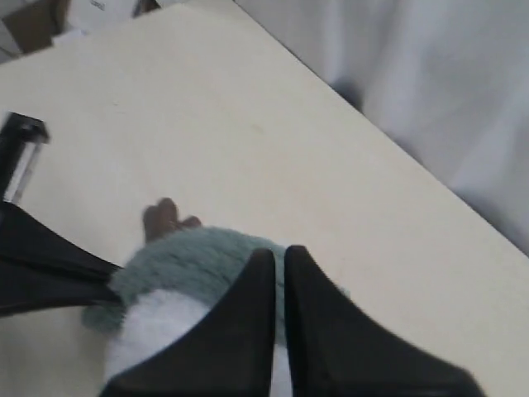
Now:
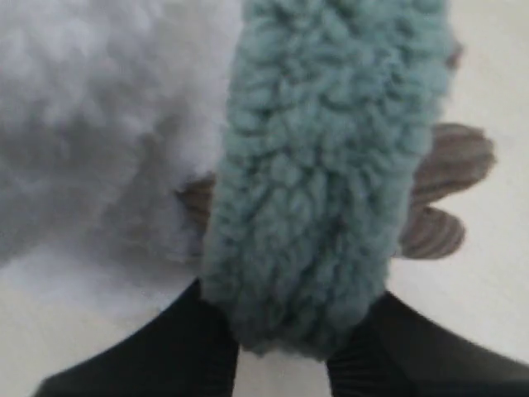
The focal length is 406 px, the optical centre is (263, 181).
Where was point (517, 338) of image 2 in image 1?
out of view
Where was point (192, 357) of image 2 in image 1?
on the gripper
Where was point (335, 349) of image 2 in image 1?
on the gripper
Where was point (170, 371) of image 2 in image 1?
on the gripper
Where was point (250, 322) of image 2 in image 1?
moved
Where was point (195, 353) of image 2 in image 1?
on the gripper
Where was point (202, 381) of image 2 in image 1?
on the gripper
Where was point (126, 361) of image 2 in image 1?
on the gripper
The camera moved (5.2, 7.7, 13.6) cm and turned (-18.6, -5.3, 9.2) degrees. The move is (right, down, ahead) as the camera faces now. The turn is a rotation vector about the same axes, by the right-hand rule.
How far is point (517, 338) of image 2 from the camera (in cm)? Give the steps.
In image 1: out of view, so can't triangulate
Depth ≈ 17.7 cm
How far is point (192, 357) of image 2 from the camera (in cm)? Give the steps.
In image 1: it moves with the camera, so can't triangulate
Depth ≈ 6.3 cm
